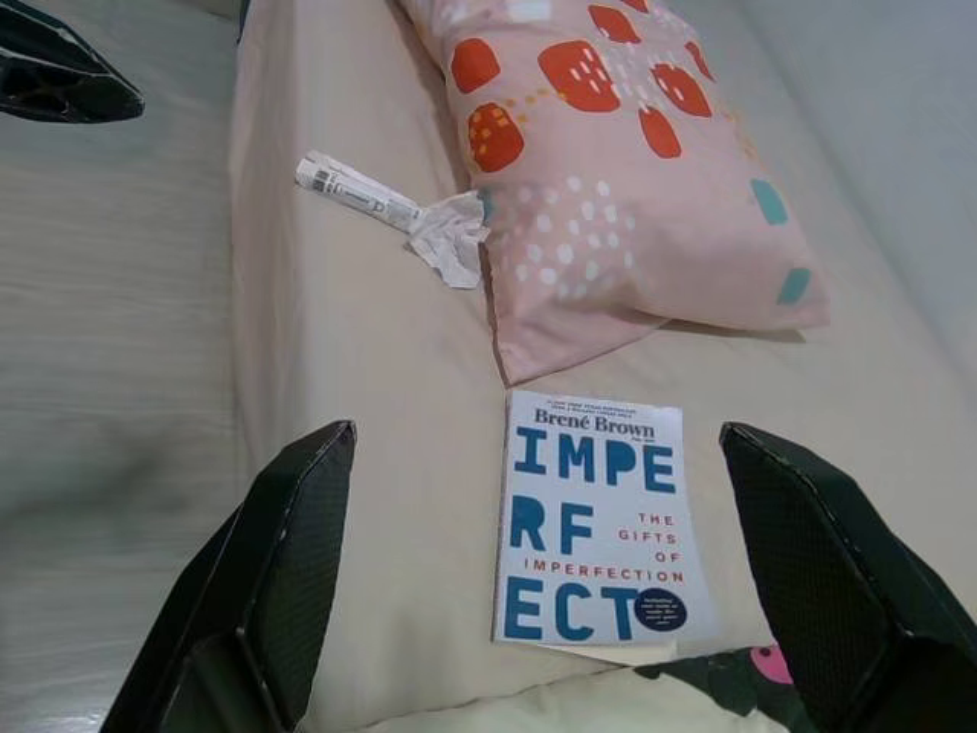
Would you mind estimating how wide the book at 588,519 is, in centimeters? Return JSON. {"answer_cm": 15.0}
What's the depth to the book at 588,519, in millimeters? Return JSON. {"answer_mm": 484}
